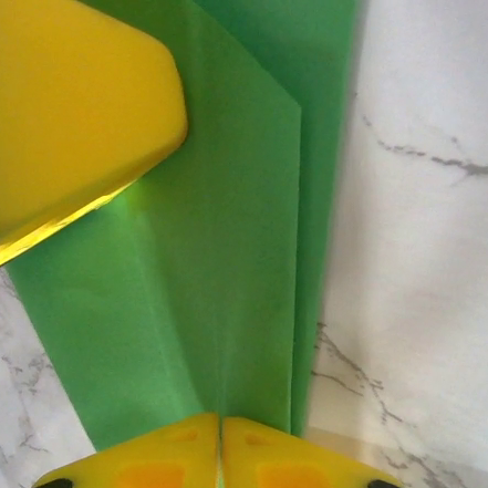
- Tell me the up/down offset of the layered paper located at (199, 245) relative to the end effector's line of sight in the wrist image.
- From the hand camera's perspective, the layered paper located at (199, 245) is offset from the gripper centerline by 3.9 centimeters up.
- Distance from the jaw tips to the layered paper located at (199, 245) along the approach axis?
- The remaining forward travel before the fingers are even with the layered paper located at (199, 245) is 1.4 centimeters.
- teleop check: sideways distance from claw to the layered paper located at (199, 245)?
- In the left-right direction, the layered paper located at (199, 245) is displaced from the claw by 0.5 centimeters to the left.
